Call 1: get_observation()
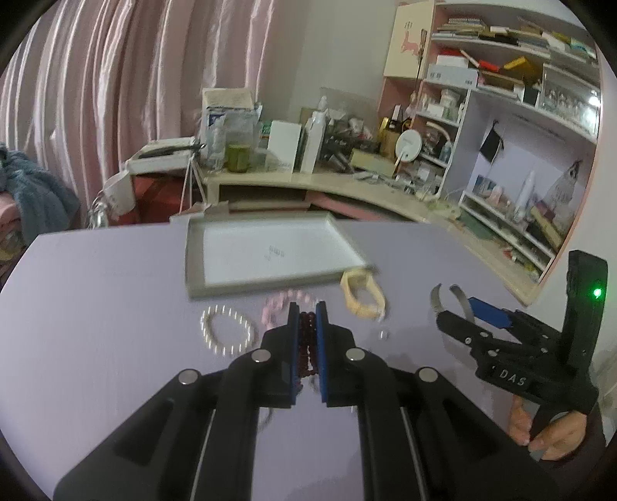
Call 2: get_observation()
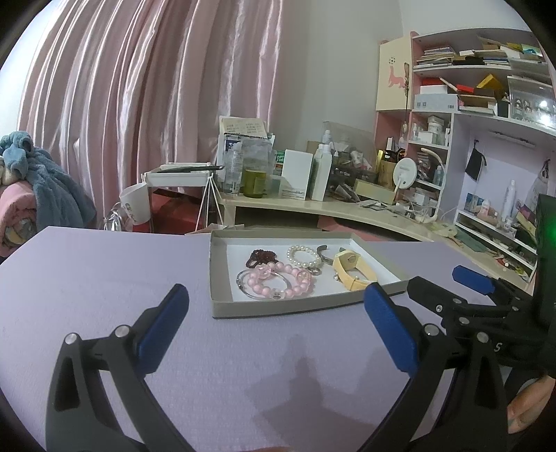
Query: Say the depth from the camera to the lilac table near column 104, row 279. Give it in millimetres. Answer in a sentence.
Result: Measured from the camera, the lilac table near column 104, row 279 is 221 millimeters away.
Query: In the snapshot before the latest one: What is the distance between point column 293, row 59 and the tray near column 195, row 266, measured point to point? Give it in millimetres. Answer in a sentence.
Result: A straight line from point column 293, row 59 to the tray near column 195, row 266 would be 1057 millimeters long.
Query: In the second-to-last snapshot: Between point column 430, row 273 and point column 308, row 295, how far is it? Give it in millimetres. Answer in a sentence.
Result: The vector from point column 308, row 295 to point column 430, row 273 has a length of 284 millimeters.
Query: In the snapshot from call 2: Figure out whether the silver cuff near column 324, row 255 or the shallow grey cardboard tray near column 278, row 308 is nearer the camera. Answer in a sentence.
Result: Looking at the shallow grey cardboard tray near column 278, row 308 and the silver cuff near column 324, row 255, what sits nearer the lens is the shallow grey cardboard tray.
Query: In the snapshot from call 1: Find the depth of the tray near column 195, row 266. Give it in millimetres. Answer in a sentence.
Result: By my estimate, the tray near column 195, row 266 is 342 millimeters from the camera.
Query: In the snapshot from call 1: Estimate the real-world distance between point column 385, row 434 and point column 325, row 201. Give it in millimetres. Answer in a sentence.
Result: Measured in 3D, the distance from point column 385, row 434 to point column 325, row 201 is 848 millimeters.
